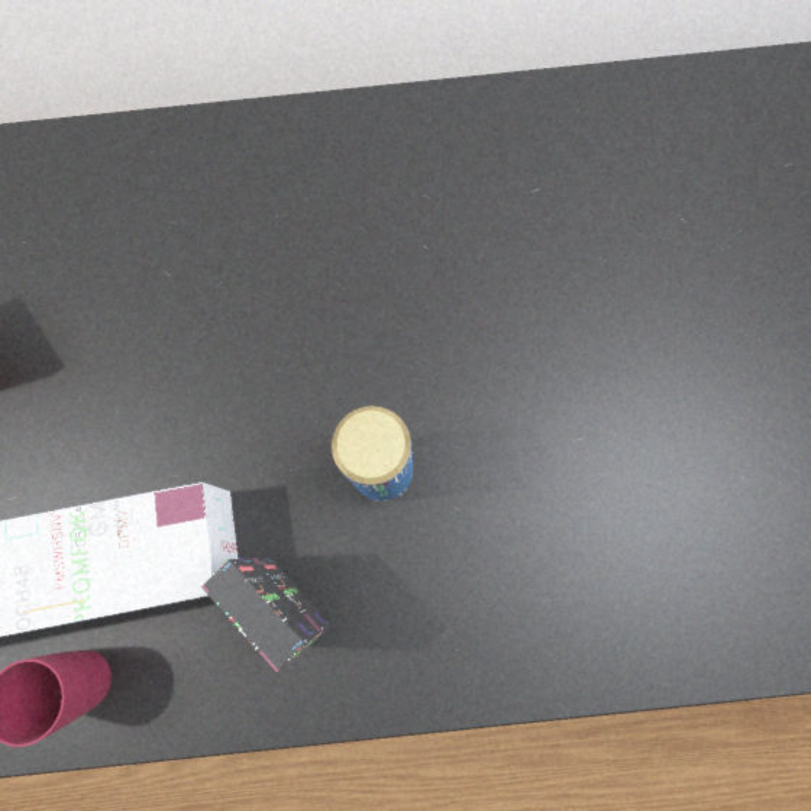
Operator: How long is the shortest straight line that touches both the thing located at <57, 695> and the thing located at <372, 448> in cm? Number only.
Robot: 24.4
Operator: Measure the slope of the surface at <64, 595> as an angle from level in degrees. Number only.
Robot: 0
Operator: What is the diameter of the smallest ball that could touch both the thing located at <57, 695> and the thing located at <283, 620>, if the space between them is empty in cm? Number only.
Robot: 12.6
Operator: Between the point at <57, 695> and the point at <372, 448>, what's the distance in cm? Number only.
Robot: 34.5
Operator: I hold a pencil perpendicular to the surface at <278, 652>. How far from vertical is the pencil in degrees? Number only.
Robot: 0
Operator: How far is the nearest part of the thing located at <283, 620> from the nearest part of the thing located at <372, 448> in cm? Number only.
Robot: 9.3
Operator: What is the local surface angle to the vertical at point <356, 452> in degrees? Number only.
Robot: 90
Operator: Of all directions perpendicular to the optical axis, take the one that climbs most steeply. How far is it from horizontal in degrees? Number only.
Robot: 14
